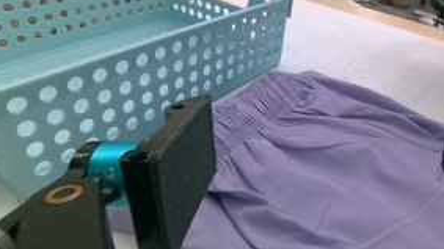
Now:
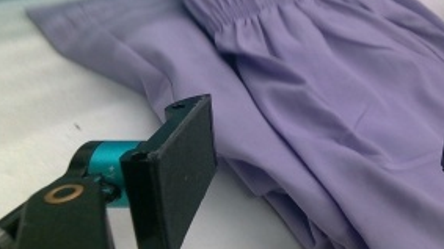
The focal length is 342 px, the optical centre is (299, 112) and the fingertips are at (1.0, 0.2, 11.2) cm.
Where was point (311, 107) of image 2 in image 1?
[276, 220]
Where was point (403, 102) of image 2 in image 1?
[364, 185]
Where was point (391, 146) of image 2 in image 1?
[352, 230]
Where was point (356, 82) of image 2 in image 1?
[319, 182]
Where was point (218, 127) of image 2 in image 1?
out of view
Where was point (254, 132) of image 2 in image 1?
out of view
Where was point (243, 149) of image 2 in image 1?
out of view
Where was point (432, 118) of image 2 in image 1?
[390, 192]
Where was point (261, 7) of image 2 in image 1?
[230, 147]
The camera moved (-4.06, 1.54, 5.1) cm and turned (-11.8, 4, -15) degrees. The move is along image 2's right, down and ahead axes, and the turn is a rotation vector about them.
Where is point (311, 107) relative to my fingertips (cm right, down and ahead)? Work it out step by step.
Same point in image 1: (276, 220)
Lens distortion: small
Corrected for the turn = (276, 220) rotated by (11.8, -4, 15) degrees = (236, 135)
Shift in x = 236 − 311 = -75 px
Pixels from centre = 236 − 299 = -63 px
Depth = (focal length × move right − pixels from centre × move ahead) ÷ shift = (342 × (-4.06) − (-63) × 5.1) ÷ (-75) = (-1388.52 − (-321.3)) ÷ (-75) = -1067.22 ÷ (-75) = 14.2 cm
Right of the camera = (x − centre x) × depth ÷ focal length = (311 − 299) × 14.2 ÷ 342 = 0.5 cm
Down from the camera = (y − centre y) × depth ÷ focal length = (107 − 112) × 14.2 ÷ 342 = -0.2 cm
From the fingertips = (right, down, depth) − fingertips = (0.5, -0.2, 14.2) − (1.0, 0.2, 11.2) = (-0.5, -0.4, 3.0) cm
Would the fingertips close on that exact spot? no
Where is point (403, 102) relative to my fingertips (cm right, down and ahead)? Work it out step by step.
Same point in image 1: (364, 185)
Lens distortion: small
Corrected for the turn = (364, 185) rotated by (11.8, -4, 15) degrees = (327, 125)
Shift in x = 327 − 403 = -76 px
Pixels from centre = 327 − 299 = 28 px
Depth = (focal length × move right − pixels from centre × move ahead) ÷ shift = (342 × (-4.06) − 28 × 5.1) ÷ (-76) = (-1388.52 − 142.8) ÷ (-76) = -1531.32 ÷ (-76) = 20.1 cm
Right of the camera = (x − centre x) × depth ÷ focal length = (403 − 299) × 20.1 ÷ 342 = 6.1 cm
Down from the camera = (y − centre y) × depth ÷ focal length = (102 − 112) × 20.1 ÷ 342 = -0.6 cm
From the fingertips = (right, down, depth) − fingertips = (6.1, -0.6, 20.1) − (1.0, 0.2, 11.2) = (5.1, -0.8, 8.9) cm
Would the fingertips close on that exact spot? no
